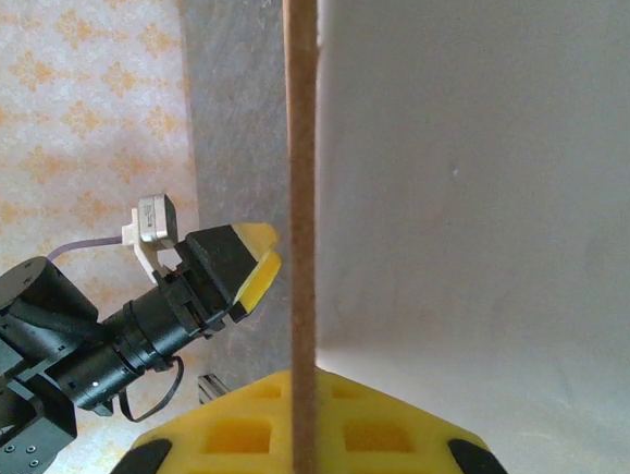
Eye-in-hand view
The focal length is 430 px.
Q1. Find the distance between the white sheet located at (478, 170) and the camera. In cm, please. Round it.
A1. About 24 cm from the camera.

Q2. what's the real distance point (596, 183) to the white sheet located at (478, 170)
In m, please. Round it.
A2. ~0.06 m

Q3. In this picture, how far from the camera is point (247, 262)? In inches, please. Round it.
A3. About 13 in from the camera.

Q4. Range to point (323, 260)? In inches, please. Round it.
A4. Roughly 15 in.

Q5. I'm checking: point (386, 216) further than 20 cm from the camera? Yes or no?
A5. Yes

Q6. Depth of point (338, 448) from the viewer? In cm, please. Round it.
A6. Around 6 cm.

